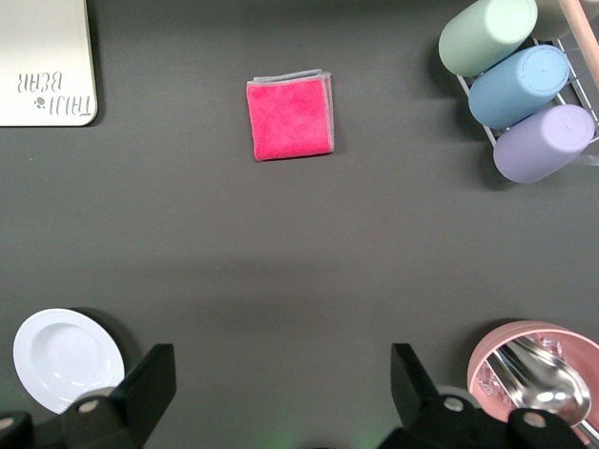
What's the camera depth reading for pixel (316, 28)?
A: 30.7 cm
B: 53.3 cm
B
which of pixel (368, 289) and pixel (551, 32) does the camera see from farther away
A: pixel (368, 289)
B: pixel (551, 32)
A
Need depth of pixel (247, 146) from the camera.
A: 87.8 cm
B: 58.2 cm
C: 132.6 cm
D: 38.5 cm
B
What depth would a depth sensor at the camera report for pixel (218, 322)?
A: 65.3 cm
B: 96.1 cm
A
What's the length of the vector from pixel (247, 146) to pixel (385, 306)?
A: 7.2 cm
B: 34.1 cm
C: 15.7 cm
B
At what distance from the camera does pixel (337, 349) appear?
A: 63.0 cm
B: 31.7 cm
A
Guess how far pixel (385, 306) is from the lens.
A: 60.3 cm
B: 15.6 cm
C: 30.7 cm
A
